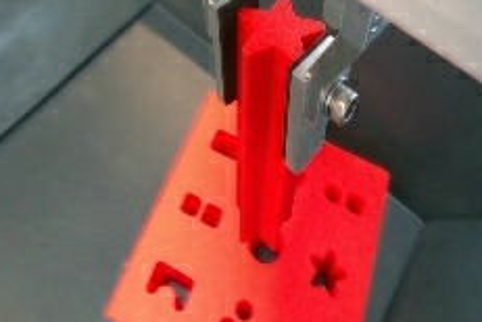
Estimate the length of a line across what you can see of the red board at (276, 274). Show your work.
Real size ≈ 22.8 cm
Opposite edges: (151, 215), (361, 314)
Apparent size = √((361 - 151)² + (314 - 215)²) = 232 px
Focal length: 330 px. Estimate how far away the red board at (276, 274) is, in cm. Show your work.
Depth = focal length · real size / apparent size = 330 · 22.8 / 232 = 32.4 cm
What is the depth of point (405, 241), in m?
0.398
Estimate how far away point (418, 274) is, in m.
0.366
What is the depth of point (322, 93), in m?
0.109
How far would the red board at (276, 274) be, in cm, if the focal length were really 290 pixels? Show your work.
Depth = focal length · real size / apparent size = 290 · 22.8 / 232 = 28.5 cm
